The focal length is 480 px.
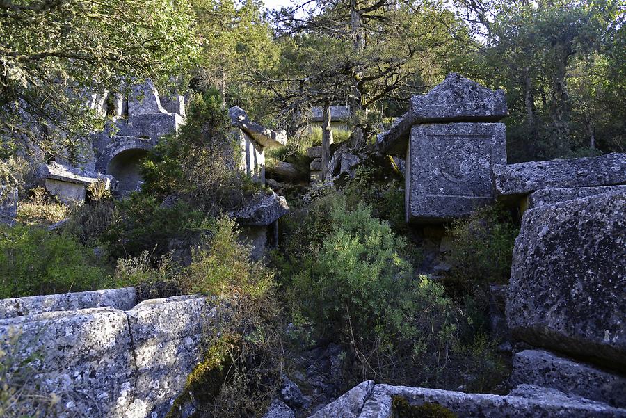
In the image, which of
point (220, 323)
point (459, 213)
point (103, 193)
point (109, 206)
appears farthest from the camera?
point (103, 193)

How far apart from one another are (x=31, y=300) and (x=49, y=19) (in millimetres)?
3929

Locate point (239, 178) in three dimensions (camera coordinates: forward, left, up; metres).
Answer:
(6.44, 0.98, 0.41)

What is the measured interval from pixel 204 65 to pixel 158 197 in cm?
1002

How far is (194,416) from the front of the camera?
10.3 ft

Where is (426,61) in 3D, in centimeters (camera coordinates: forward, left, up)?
(1020, -241, 313)

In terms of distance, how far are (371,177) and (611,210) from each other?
5065mm

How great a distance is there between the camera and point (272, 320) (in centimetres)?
394

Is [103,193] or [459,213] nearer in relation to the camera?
[459,213]

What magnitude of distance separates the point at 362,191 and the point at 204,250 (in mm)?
3867

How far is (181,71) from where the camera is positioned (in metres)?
6.84

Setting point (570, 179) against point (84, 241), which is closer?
point (570, 179)

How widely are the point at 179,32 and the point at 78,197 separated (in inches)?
221

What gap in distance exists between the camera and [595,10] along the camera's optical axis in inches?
409

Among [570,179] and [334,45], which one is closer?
[570,179]

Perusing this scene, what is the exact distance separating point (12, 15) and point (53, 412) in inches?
192

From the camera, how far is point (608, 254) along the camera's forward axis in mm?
3025

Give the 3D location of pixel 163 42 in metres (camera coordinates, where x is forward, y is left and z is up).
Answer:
(6.16, 1.92, 2.14)

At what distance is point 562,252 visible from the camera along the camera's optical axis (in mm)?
3355

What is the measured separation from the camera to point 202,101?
6375 millimetres

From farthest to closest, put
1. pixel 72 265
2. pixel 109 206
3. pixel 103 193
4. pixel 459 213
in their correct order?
pixel 103 193 → pixel 109 206 → pixel 459 213 → pixel 72 265

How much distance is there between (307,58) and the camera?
10461 mm

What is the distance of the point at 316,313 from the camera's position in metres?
4.19
